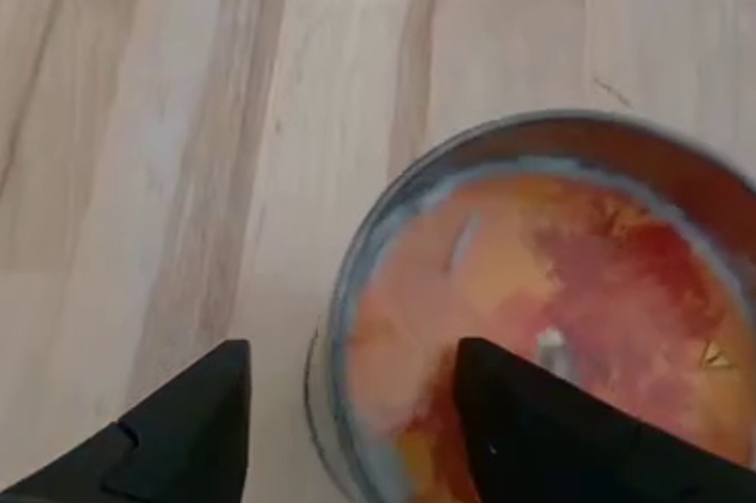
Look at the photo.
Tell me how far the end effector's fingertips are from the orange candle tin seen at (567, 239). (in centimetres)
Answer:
4.4 centimetres, roughly.
